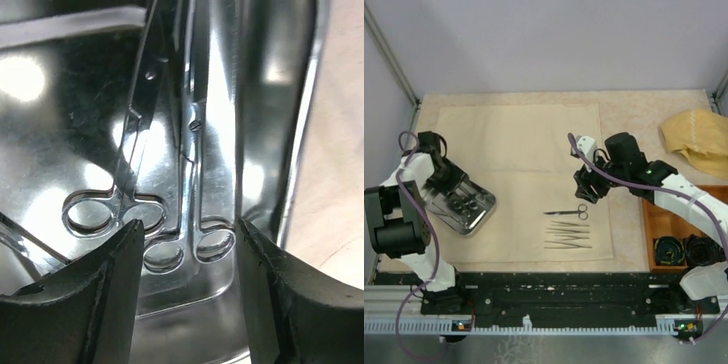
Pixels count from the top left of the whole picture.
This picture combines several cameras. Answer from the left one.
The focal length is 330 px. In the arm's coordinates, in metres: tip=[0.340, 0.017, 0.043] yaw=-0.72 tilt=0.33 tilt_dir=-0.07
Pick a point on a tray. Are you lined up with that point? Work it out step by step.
Tray: pixel (165, 254)
Going straight down, the gripper lands at: (178, 196)
Error right in the image ≈ -0.008 m
Error up in the image ≈ -0.043 m
Image right, in the arm's axes = (cos(yaw), sin(yaw)) = (cos(-0.72), sin(-0.72)) = (0.752, -0.659)
Image up, in the arm's axes = (-sin(yaw), cos(yaw)) = (0.659, 0.752)
Move = error right · image right + error up · image up = -0.008 · (0.752, -0.659) + (-0.043) · (0.659, 0.752) = (-0.034, -0.027) m
Goal = tip + move = (0.340, 0.017) + (-0.034, -0.027) = (0.306, -0.010) m
Length of the move = √((-0.034)² + (-0.027)²) = 0.043 m
Lined up (within 0.02 m)? 0.043 ≥ 0.02, so no
